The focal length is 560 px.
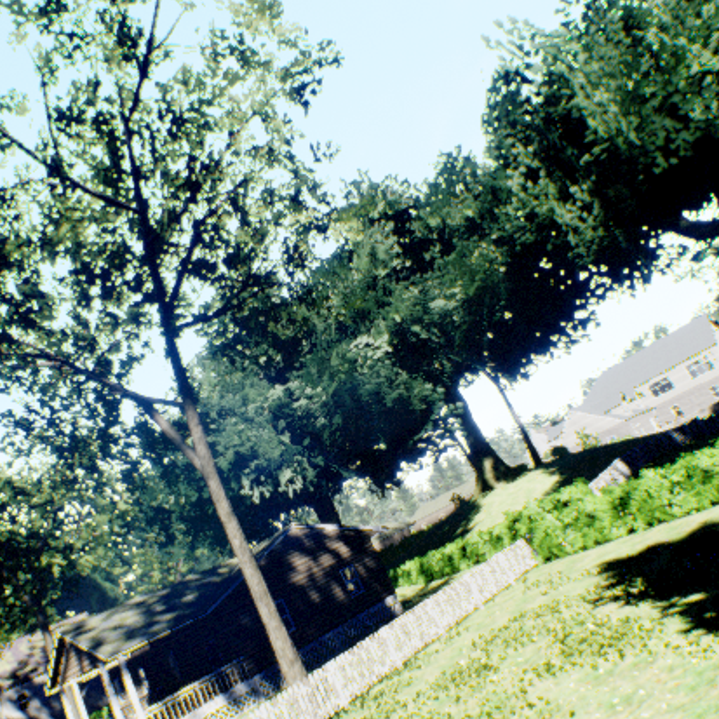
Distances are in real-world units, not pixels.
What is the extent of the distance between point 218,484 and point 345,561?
1402cm

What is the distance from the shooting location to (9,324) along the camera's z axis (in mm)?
16150

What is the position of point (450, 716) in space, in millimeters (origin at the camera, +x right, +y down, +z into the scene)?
(1857, 7408, 10965)

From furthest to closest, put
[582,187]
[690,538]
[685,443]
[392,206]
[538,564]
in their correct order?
1. [392,206]
2. [685,443]
3. [582,187]
4. [538,564]
5. [690,538]

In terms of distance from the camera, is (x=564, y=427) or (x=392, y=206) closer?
(x=392, y=206)

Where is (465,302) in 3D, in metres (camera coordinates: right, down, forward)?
(8.43, -4.39, 46.85)

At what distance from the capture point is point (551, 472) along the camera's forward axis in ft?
152

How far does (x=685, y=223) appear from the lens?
1299 inches

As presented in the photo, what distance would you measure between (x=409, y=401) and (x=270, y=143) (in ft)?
70.3

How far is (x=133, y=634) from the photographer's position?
21.5 meters

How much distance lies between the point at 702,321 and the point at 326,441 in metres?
61.3

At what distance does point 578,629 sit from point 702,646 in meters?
3.99

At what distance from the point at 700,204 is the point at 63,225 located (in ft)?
111

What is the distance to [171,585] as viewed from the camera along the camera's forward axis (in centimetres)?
2762

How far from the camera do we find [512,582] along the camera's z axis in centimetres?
2261

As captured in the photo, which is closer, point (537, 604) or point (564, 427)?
point (537, 604)

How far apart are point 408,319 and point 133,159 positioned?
24732 mm

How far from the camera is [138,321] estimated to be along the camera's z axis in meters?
20.0

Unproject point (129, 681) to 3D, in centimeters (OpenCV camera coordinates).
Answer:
(-903, 1265, 2000)

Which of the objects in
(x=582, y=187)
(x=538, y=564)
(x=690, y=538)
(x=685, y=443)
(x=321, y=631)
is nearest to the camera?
(x=690, y=538)

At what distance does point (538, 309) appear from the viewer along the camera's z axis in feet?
151

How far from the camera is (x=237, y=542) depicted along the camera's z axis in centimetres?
1744

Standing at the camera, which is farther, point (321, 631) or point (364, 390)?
point (364, 390)
